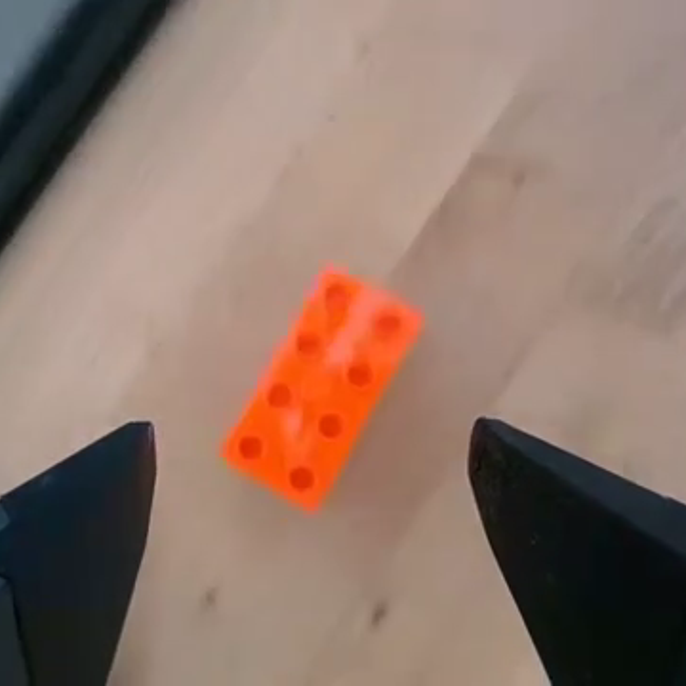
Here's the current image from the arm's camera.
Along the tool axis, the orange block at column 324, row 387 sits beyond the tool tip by 5.7cm.
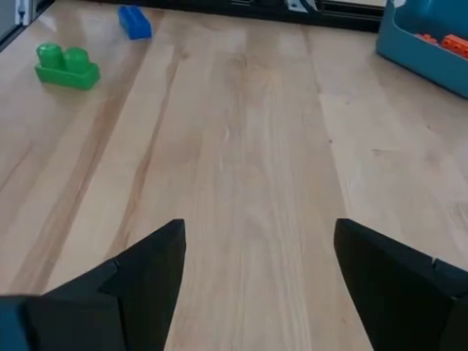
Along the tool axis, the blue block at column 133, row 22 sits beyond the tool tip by 40.0cm.
